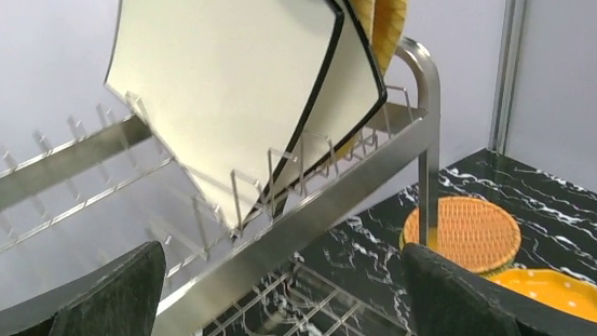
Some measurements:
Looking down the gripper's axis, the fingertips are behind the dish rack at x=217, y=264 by 1.5 inches.
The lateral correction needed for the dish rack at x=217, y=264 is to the left.
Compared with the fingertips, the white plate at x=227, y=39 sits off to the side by 1.7 inches to the left.
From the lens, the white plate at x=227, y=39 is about 11.3 inches away.
